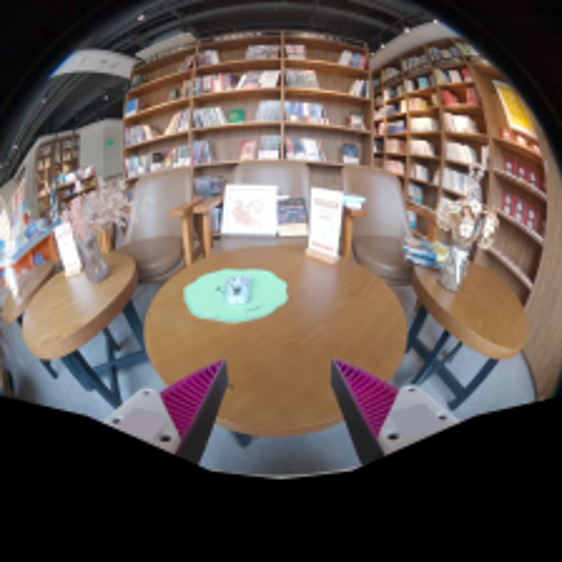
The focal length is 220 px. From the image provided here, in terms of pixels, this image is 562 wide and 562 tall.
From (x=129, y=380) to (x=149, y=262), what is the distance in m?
0.581

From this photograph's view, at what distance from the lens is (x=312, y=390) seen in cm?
30.7

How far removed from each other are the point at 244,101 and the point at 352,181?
5.296 ft

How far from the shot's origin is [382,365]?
34.1cm

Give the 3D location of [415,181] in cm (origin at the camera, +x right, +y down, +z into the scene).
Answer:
(208.9, -153.5, 269.6)

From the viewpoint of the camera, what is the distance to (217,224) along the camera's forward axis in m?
2.036

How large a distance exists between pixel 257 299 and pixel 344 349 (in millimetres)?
227

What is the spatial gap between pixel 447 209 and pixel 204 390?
25.96 inches

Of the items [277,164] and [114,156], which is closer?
[277,164]

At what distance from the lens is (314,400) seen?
0.291 m

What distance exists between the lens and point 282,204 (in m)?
1.162

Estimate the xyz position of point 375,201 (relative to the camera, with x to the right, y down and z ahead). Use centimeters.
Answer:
(58.2, -48.6, 121.5)

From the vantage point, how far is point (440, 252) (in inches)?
26.99

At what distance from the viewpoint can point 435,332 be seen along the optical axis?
3.551 ft

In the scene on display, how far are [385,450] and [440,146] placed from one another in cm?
324.9

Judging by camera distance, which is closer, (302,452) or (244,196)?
(302,452)

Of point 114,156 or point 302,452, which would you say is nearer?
point 302,452

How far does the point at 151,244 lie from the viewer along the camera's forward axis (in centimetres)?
107.7

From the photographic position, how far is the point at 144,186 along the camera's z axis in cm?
112.9

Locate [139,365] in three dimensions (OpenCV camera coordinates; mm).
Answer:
(-702, 419, 855)

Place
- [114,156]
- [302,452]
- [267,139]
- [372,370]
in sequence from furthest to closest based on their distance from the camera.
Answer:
[114,156]
[267,139]
[302,452]
[372,370]

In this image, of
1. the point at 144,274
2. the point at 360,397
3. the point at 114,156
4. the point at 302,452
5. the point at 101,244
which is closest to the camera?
the point at 360,397

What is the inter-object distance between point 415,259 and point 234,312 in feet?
2.096
